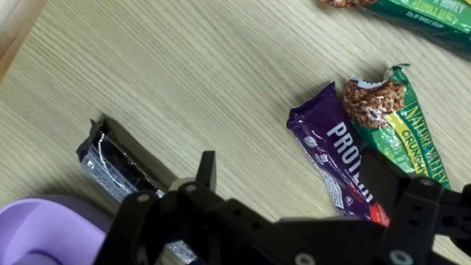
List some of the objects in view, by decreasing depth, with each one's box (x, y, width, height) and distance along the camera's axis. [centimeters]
- purple plastic bowl: [0, 195, 112, 70], 26.7 cm
- black snack bar: [77, 119, 120, 145], 22.1 cm
- purple protein bar: [287, 82, 102, 143], 18.5 cm
- green granola bar: [343, 64, 108, 125], 17.7 cm

